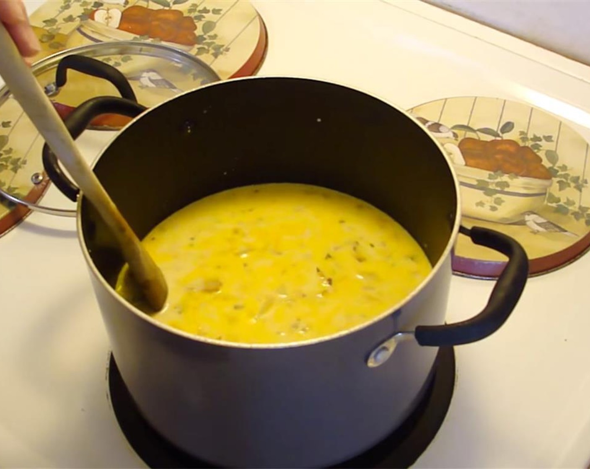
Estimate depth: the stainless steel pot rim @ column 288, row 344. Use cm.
Approximately 68 cm
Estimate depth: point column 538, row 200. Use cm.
Approximately 97 cm
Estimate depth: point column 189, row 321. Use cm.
Approximately 86 cm
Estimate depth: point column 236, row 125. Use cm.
Approximately 94 cm
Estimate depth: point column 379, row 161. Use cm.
Approximately 94 cm
